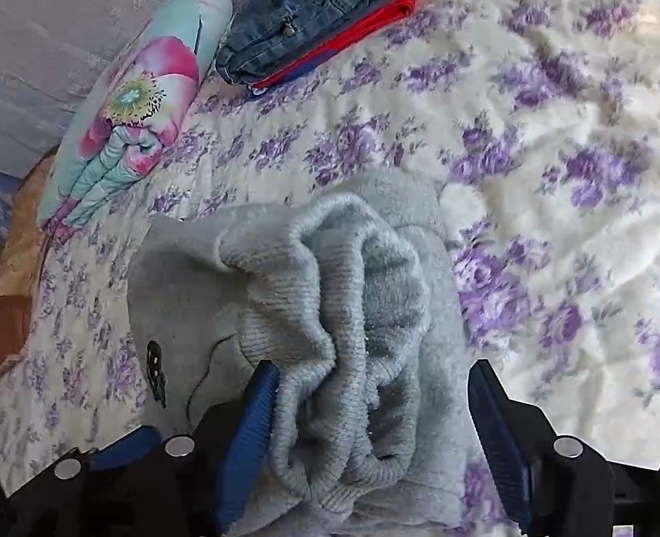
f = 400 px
**Range to the spot at pixel (x=157, y=173)? Report lengths in m.**
around 0.473 metres

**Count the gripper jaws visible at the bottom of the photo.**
Two

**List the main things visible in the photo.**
Grey garment, floral bedding, rolled floral fabric, folded denim, red fabric, gripper jaws

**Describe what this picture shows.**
A gripper with two dark jaws is positioned around a folded grey garment on a white sheet with purple flowers, with folded denim and a rolled floral fabric behind it.

**Under 0.06 metres from the camera, the ribbed waistband at pixel (x=334, y=325)?**
no

**Taking the spot at pixel (x=581, y=148) as the closer one, how much farther is the spot at pixel (x=117, y=255)? Report lengths in m.**
around 0.281 metres

**I need to know which is nearer the camera, the spot at pixel (x=652, y=535) or the spot at pixel (x=247, y=390).**
the spot at pixel (x=652, y=535)

